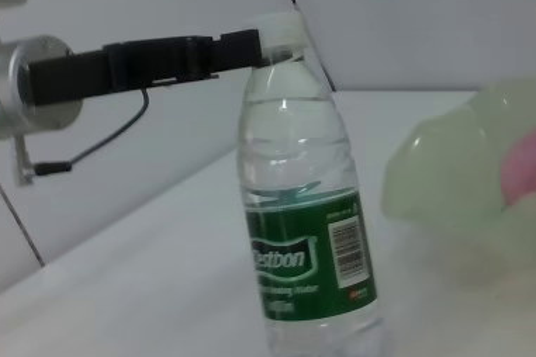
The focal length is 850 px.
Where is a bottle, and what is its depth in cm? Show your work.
Position in the image: (296, 162)
Edges: (244, 203), (356, 183)
Size in pixels = sqrt((356 - 244)^2 + (203 - 183)^2) = 114 px
True size: about 6.0 cm
Distance from the camera = focal length * true size / size in pixels = 850 * 6.0 / 114 = 44.7 cm
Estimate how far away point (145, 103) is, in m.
0.970
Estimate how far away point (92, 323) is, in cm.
71.0
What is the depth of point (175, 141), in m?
0.999
